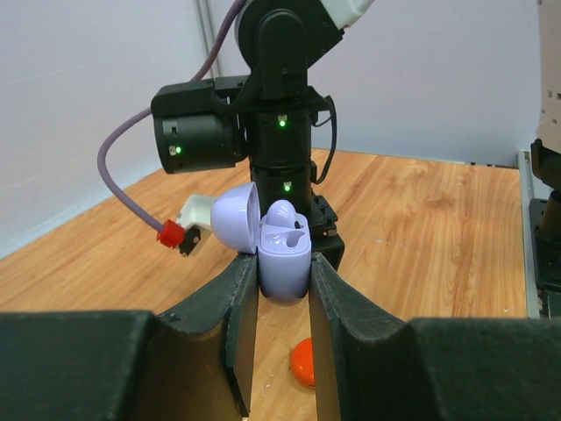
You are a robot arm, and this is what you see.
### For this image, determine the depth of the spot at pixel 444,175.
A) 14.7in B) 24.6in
B

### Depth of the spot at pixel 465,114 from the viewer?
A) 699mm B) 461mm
A

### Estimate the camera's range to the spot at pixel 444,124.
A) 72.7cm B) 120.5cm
A

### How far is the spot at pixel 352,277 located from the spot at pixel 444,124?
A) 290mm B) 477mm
B

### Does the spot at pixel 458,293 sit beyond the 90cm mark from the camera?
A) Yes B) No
B

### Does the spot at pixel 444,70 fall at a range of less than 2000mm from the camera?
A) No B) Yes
B

